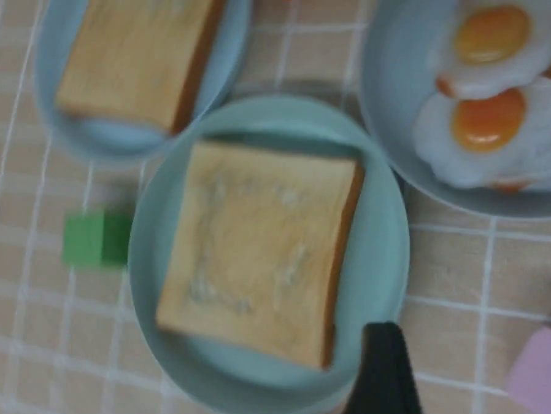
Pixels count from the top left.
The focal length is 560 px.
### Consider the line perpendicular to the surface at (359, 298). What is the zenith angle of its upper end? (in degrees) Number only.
3

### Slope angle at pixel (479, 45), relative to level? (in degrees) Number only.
18

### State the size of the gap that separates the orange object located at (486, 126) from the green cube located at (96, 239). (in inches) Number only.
8.4

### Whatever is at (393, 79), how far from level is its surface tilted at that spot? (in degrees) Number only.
42

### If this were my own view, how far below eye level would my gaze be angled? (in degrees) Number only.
61

